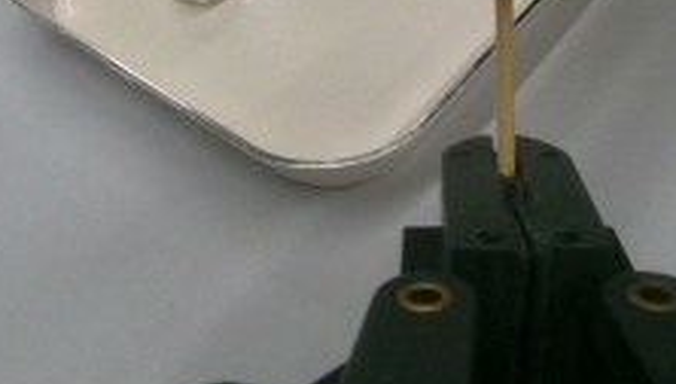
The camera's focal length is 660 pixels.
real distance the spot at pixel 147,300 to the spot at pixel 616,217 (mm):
114
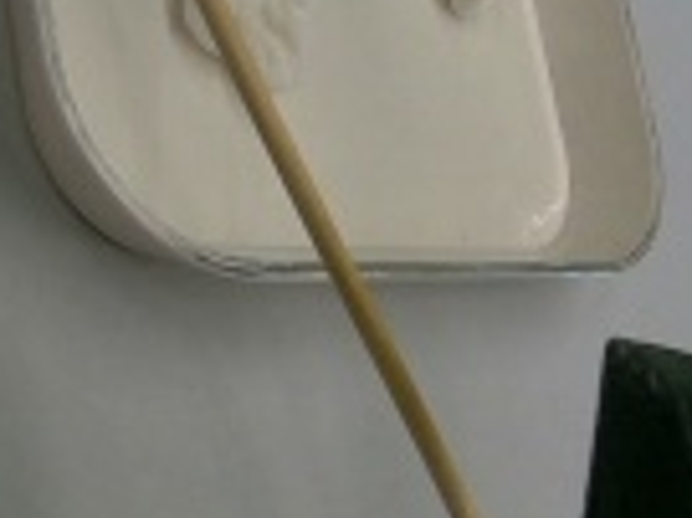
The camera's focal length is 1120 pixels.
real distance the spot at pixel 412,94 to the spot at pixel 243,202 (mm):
54
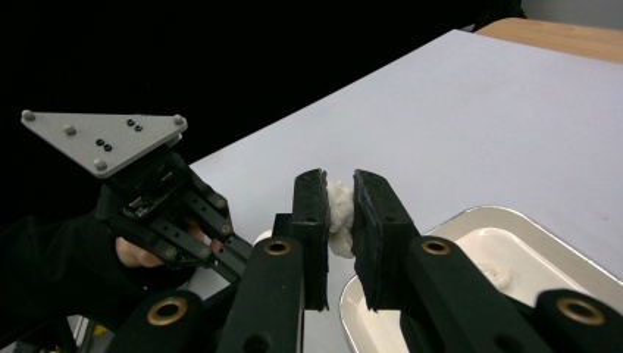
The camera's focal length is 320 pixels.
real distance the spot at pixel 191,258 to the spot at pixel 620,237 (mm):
290
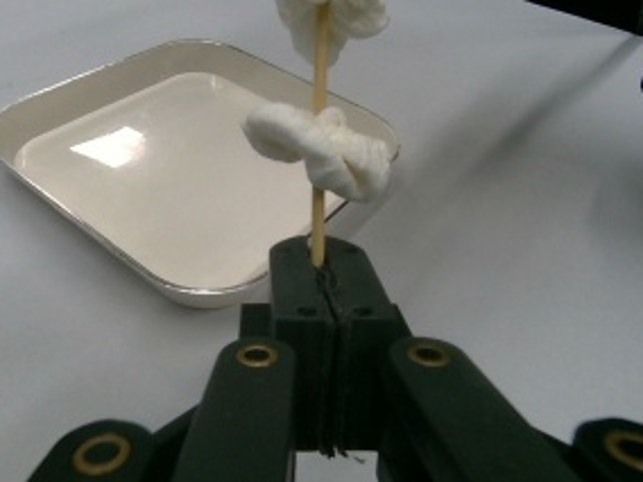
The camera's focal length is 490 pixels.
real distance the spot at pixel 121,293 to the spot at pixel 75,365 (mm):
32
